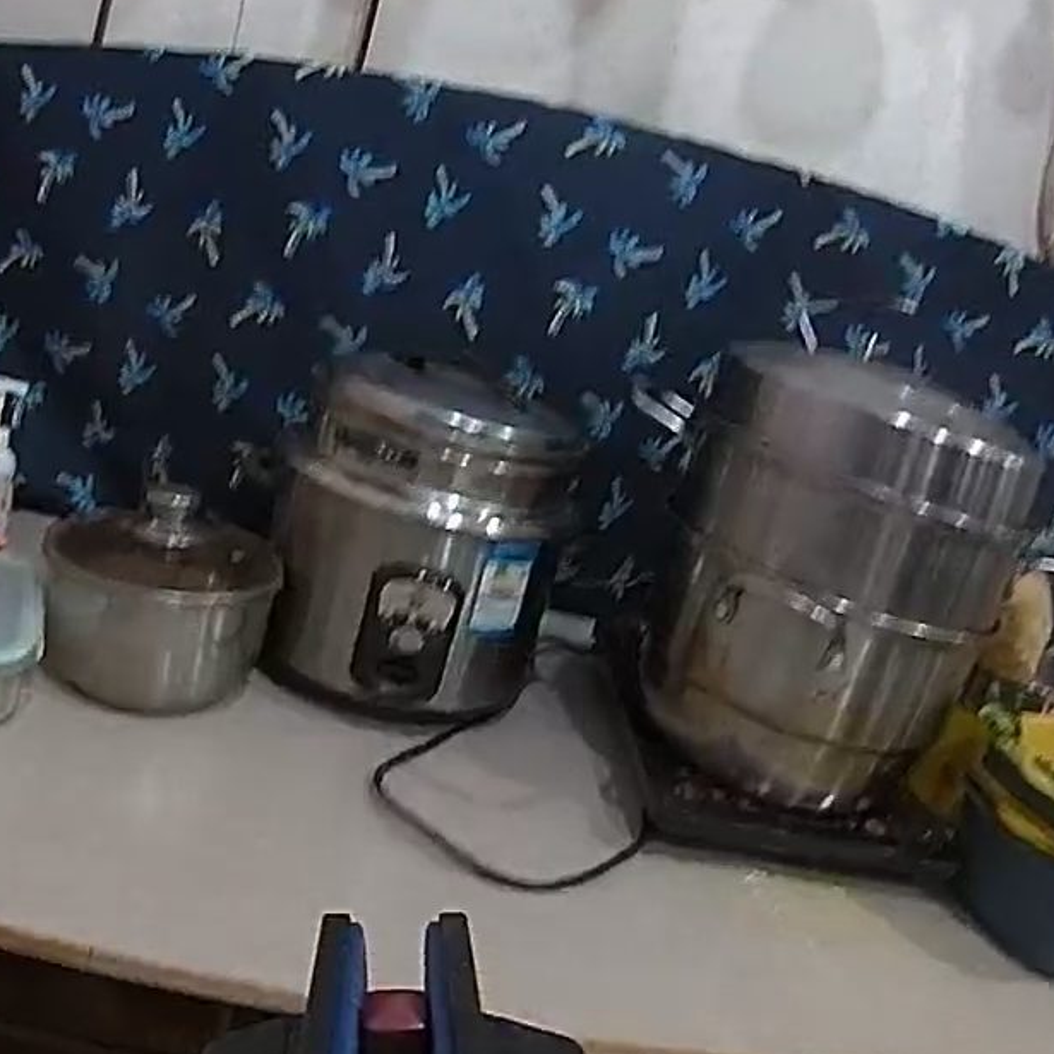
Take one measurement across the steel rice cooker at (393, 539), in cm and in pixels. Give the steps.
Actual size ≈ 22.5 cm
Edges: (274, 512), (552, 575)
Apparent size = √((552 − 274)² + (575 − 512)²) = 285 px
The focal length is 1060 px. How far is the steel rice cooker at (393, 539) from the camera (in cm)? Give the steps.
Depth = focal length × actual size ÷ apparent size = 1060 × 22.5 ÷ 285 = 83.7 cm
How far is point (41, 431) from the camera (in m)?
1.070
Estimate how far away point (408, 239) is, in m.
0.944
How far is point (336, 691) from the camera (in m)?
0.830
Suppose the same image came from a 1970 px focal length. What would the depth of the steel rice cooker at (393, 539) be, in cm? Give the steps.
Depth = focal length × actual size ÷ apparent size = 1970 × 22.5 ÷ 285 = 155.5 cm
